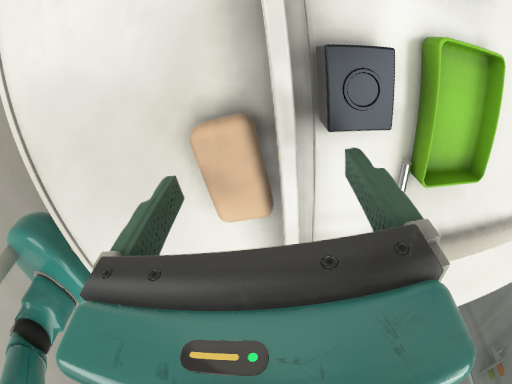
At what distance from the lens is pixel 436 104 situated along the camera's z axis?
0.136 meters

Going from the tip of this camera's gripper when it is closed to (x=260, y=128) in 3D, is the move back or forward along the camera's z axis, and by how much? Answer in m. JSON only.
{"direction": "forward", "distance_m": 0.033}

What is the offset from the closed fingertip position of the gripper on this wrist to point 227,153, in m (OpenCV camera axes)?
(-0.023, -0.016, 0.015)

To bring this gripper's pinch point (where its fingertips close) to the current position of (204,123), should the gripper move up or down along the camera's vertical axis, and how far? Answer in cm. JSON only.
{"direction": "up", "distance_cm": 4.0}

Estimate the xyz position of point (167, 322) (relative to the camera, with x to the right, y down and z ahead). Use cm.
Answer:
(-2.2, 3.2, 4.9)

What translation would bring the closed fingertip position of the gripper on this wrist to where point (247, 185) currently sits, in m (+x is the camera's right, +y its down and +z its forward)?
(-0.009, 0.006, 0.029)

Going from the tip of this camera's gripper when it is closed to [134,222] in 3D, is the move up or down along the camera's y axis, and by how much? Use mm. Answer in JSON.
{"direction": "down", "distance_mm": 27}

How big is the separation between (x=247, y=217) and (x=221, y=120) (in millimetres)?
83

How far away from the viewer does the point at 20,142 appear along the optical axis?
185mm

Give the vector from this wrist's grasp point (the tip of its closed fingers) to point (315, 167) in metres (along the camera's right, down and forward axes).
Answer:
(0.049, -0.010, 0.048)

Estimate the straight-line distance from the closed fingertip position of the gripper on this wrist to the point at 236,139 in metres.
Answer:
0.031

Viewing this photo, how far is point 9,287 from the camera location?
2.964ft

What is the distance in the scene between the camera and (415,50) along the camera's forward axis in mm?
136

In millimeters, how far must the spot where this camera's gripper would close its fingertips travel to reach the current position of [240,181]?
31

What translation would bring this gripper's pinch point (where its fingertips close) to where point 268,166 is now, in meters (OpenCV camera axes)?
(0.008, -0.011, 0.051)

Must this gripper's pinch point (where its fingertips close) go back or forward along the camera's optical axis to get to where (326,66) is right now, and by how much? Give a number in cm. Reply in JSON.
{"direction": "back", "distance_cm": 2.2}

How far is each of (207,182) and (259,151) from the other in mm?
47

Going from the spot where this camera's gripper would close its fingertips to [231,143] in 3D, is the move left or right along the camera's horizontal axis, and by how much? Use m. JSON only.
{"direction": "left", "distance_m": 0.019}

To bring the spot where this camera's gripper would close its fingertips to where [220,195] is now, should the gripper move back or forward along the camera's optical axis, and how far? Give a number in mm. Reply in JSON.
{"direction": "forward", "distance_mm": 35}

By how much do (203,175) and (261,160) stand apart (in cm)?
4.6
